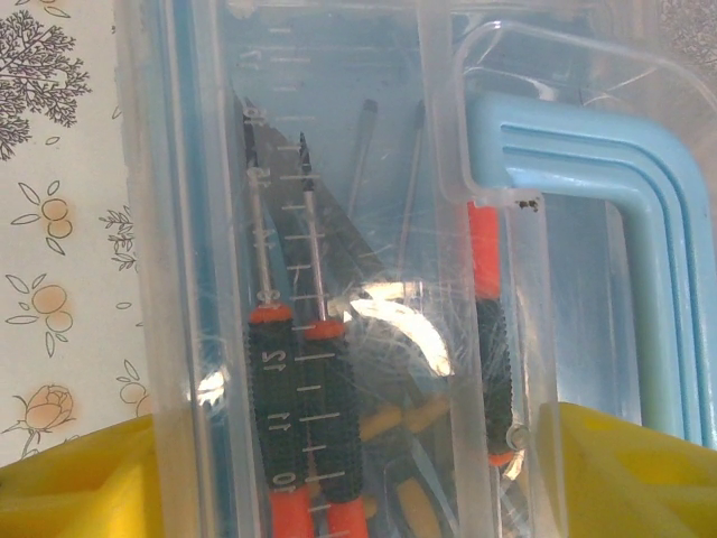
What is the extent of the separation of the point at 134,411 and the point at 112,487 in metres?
0.137

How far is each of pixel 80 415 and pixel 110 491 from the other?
144 mm

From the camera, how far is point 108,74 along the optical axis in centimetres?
18.5

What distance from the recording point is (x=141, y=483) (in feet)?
0.233

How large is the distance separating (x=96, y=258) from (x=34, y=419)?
0.229 feet

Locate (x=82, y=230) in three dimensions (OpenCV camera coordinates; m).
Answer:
(-0.117, -0.016, 0.181)

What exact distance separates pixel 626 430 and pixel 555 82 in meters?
0.223

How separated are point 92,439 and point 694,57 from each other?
340 millimetres

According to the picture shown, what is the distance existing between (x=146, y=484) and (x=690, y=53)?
33.7cm

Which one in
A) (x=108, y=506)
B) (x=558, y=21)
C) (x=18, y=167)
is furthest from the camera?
(x=558, y=21)

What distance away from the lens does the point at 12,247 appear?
176 millimetres

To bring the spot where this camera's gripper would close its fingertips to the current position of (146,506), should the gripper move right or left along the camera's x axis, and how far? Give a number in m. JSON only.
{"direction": "left", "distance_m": 0.038}

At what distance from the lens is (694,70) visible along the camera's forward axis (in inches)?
10.06

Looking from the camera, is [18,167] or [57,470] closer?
[57,470]

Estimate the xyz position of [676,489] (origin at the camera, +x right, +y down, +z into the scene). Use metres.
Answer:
(0.044, 0.031, 0.060)

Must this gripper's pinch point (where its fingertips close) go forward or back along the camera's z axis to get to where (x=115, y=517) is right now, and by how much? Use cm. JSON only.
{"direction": "back", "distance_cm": 2.9}

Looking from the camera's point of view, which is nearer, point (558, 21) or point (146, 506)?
point (146, 506)

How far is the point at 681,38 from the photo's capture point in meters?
0.255

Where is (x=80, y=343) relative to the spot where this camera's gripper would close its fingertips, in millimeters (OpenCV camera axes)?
(-120, -4, 87)

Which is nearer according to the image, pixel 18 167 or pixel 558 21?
pixel 18 167

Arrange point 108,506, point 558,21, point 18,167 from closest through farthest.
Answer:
point 108,506 < point 18,167 < point 558,21

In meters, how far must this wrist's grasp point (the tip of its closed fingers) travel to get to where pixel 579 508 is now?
0.041

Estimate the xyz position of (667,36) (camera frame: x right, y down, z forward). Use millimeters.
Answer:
(179, -137, 254)

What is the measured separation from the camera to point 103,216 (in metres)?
0.183

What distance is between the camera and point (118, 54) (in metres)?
0.186

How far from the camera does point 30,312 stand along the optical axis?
17.7 cm

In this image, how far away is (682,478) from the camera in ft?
0.229
